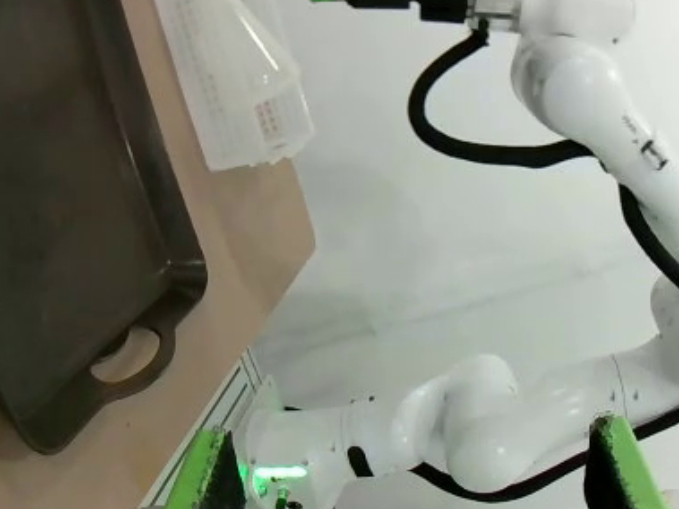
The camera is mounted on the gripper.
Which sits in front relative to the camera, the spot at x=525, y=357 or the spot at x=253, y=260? The spot at x=253, y=260
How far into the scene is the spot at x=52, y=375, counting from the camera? 0.38 metres
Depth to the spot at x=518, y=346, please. 1.85 metres
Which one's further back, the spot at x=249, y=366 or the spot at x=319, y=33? The spot at x=319, y=33
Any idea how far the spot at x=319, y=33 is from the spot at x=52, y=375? 1.31 metres
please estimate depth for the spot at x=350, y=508 1.98 metres
